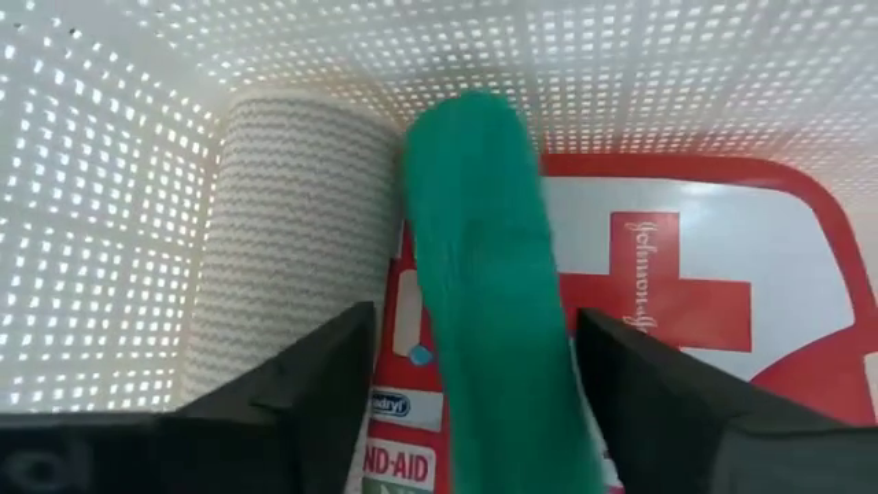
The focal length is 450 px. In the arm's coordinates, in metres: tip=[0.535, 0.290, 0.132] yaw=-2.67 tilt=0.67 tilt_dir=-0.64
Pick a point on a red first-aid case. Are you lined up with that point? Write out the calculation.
Red first-aid case: at (686, 287)
Going straight down, the gripper lands at: (482, 328)
Error right in the picture ≈ 0.050 m
Error up in the picture ≈ 0.010 m
Picture right, in the arm's axes = (cos(yaw), sin(yaw)) = (cos(-2.67), sin(-2.67)) = (-0.891, -0.454)
Picture up, in the arm's axes = (-sin(yaw), cos(yaw)) = (0.454, -0.891)
Move = error right × picture right + error up × picture up = 0.050 × (-0.891, -0.454) + 0.010 × (0.454, -0.891) = (-0.040, -0.032) m
Target = tip + move = (0.535, 0.290) + (-0.040, -0.032) = (0.495, 0.258) m
Distance to move = √((-0.040)² + (-0.032)²) = 0.051 m
Lined up (within 0.02 m)? 0.051 ≥ 0.02, so no
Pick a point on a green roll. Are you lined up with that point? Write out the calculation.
Green roll: at (489, 275)
Going straight down, the gripper lands at: (482, 328)
Error right in the picture ≈ 0.005 m
Error up in the picture ≈ 0.011 m
Picture right, in the arm's axes = (cos(yaw), sin(yaw)) = (cos(-2.67), sin(-2.67)) = (-0.891, -0.454)
Picture up, in the arm's axes = (-sin(yaw), cos(yaw)) = (0.454, -0.891)
Move = error right × picture right + error up × picture up = 0.005 × (-0.891, -0.454) + 0.011 × (0.454, -0.891) = (0.001, -0.012) m
Target = tip + move = (0.535, 0.290) + (0.001, -0.012) = (0.536, 0.278) m
Distance to move = √(0.001² + (-0.012)²) = 0.012 m
Lined up (within 0.02 m)? 0.012 < 0.02, so yes
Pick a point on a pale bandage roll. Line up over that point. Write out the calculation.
Pale bandage roll: at (297, 235)
Going straight down, the gripper lands at: (482, 328)
Error right in the picture ≈ -0.046 m
Error up in the picture ≈ 0.025 m
Picture right, in the arm's axes = (cos(yaw), sin(yaw)) = (cos(-2.67), sin(-2.67)) = (-0.891, -0.454)
Picture up, in the arm's axes = (-sin(yaw), cos(yaw)) = (0.454, -0.891)
Move = error right × picture right + error up × picture up = -0.046 × (-0.891, -0.454) + 0.025 × (0.454, -0.891) = (0.052, -0.001) m
Target = tip + move = (0.535, 0.290) + (0.052, -0.001) = (0.587, 0.289) m
Distance to move = √(0.052² + (-0.001)²) = 0.052 m
Lined up before the move (within 0.02 m)? 0.052 ≥ 0.02, so no
